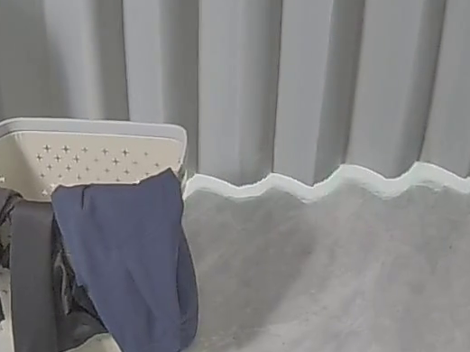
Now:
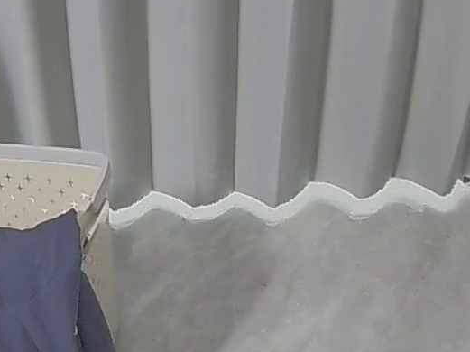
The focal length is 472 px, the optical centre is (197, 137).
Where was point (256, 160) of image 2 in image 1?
[295, 143]
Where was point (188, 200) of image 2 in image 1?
[231, 181]
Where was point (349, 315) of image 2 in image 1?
[388, 277]
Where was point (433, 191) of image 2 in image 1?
[455, 174]
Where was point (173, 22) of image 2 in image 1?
[224, 14]
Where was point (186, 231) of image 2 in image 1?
[231, 208]
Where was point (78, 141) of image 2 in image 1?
[129, 124]
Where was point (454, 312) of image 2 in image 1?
out of view
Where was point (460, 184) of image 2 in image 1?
out of view
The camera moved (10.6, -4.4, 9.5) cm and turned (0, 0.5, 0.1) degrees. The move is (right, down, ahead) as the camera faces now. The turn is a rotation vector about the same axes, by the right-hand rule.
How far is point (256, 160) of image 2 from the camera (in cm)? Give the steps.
Match in image 1: (295, 143)
Lens distortion: small
With the camera's turn undone = (295, 143) rotated by (0, -0.5, -0.1) degrees = (291, 143)
Parallax in x = 291 - 256 = 35 px
Pixels from centre = 291 - 197 = 94 px
Depth = (focal length × move right - pixels from centre × move ahead) / parallax = (472 × 10.6 - 94 × 9.5) / 35 = (5003.2 - 893) / 35 = 4110.2 / 35 = 117.4 cm
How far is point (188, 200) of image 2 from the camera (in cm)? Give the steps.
Match in image 1: (231, 181)
Lens distortion: small
With the camera's turn undone = (231, 181) rotated by (0, -0.5, -0.1) degrees = (227, 181)
Parallax in x = 227 - 188 = 39 px
Pixels from centre = 227 - 197 = 30 px
Depth = (focal length × move right - pixels from centre × move ahead) / parallax = (472 × 10.6 - 30 × 9.5) / 39 = (5003.2 - 285) / 39 = 4718.2 / 39 = 121.0 cm
